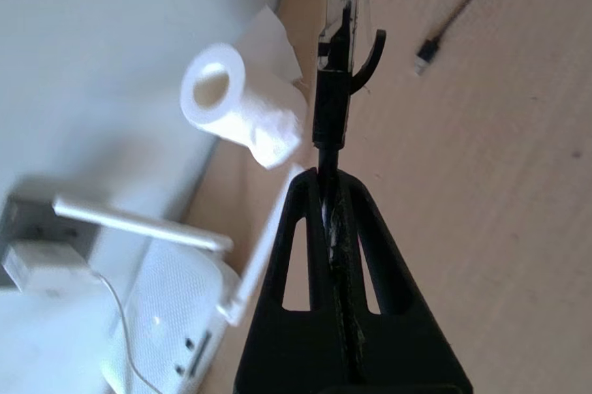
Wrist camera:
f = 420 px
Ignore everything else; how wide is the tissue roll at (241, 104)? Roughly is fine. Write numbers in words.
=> Seventy-one millimetres.
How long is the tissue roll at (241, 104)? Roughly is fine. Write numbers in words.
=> One hundred twenty-four millimetres.
